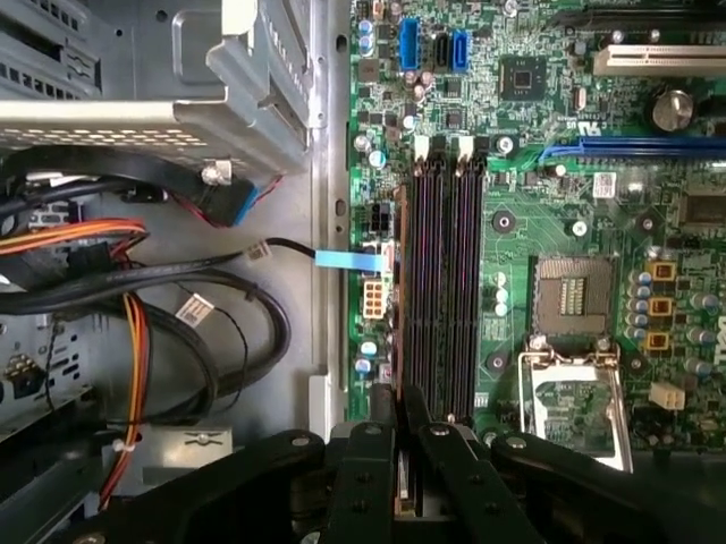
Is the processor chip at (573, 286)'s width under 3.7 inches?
yes
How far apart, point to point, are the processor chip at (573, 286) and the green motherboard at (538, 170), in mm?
approx 63 millimeters
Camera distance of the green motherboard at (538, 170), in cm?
That's 22.9 centimeters.
